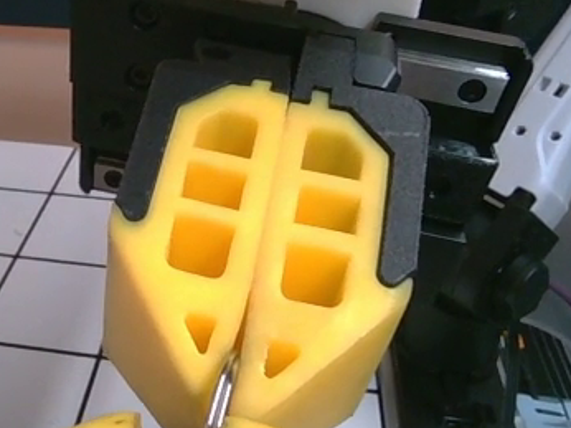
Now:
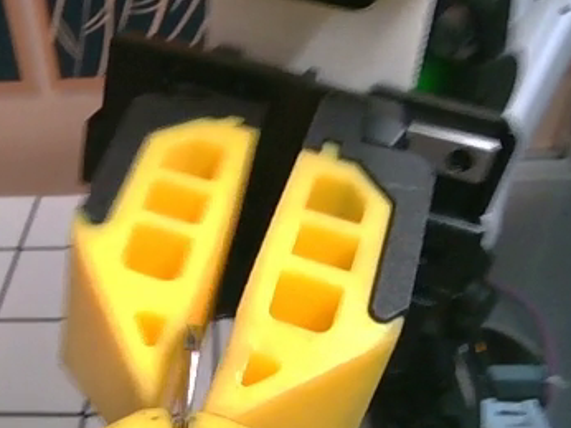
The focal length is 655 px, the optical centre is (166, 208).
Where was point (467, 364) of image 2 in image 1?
[505, 355]
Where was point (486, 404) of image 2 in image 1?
[523, 398]
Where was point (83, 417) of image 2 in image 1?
[98, 359]
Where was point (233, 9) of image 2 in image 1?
moved
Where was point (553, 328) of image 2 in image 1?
out of view
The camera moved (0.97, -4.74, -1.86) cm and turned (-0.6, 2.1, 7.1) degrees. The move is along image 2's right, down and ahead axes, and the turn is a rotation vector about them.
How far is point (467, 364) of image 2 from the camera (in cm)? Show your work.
In image 1: (505, 355)
Lens distortion: small
Without the rotation = (505, 355) rotated by (0.6, -2.1, -7.1) degrees = (489, 305)
Parallax in y = 305 - 364 = -59 px
Pixels from centre = 305 - 208 = 97 px
Depth = (focal length * move down - pixels from centre * move ahead) / parallax = (655 * (-4.74) - 97 * (-1.86)) / (-59) = (-3104.7 - (-180.42)) / (-59) = -2924.28 / (-59) = 49.6 cm
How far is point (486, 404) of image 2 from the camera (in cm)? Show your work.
In image 1: (523, 398)
Lens distortion: small
Without the rotation = (523, 398) rotated by (0.6, -2.1, -7.1) degrees = (511, 344)
Parallax in y = 344 - 404 = -60 px
Pixels from centre = 344 - 208 = 136 px
Depth = (focal length * move down - pixels from centre * move ahead) / parallax = (655 * (-4.74) - 136 * (-1.86)) / (-60) = (-3104.7 - (-252.96)) / (-60) = -2851.74 / (-60) = 47.5 cm
